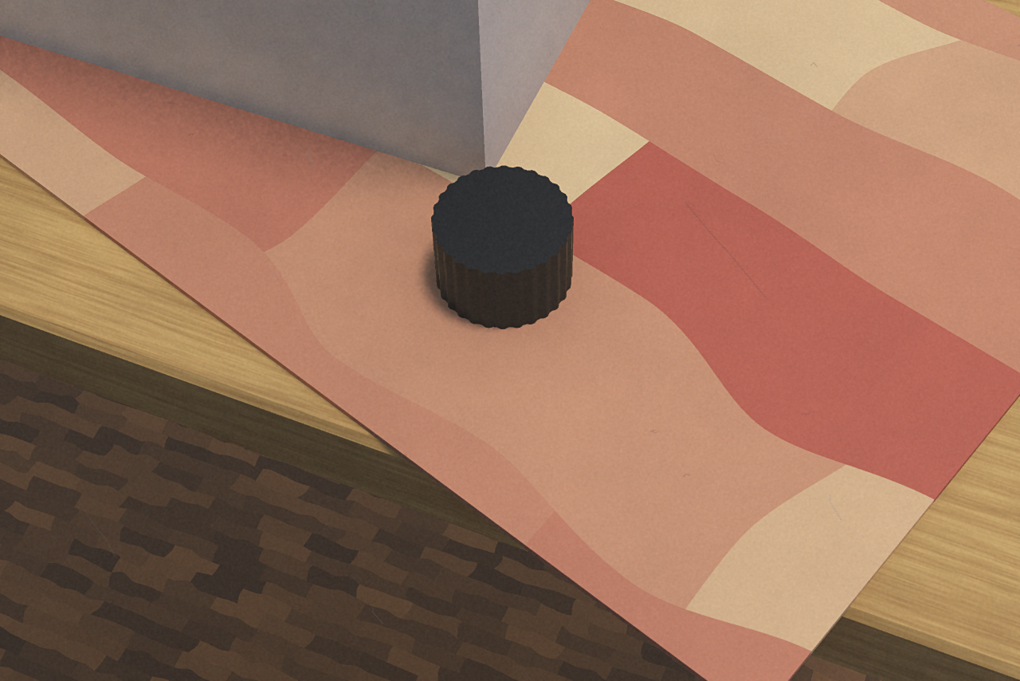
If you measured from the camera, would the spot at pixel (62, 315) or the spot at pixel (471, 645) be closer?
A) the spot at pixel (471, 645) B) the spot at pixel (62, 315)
B

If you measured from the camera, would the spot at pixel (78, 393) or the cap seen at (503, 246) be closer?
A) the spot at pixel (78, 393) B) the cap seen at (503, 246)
B

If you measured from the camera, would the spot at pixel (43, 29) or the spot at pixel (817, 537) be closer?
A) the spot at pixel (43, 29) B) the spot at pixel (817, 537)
B

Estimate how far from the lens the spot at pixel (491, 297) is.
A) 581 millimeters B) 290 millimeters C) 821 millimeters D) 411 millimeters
D

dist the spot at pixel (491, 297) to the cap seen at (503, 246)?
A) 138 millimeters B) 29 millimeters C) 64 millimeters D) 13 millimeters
D

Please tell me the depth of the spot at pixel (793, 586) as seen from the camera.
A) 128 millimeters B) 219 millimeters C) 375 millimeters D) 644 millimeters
C

